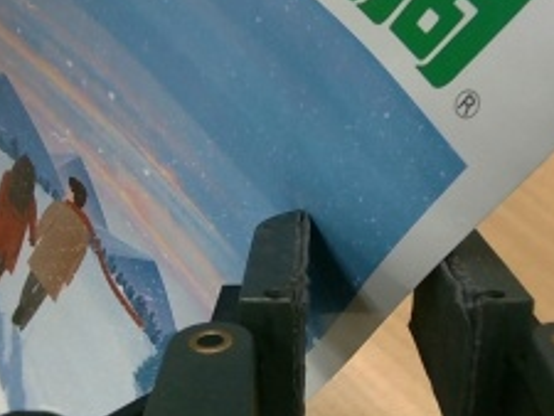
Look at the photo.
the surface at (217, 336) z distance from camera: 7 centimeters
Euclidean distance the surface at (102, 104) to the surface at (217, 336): 9 centimeters
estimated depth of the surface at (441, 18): 9 centimeters
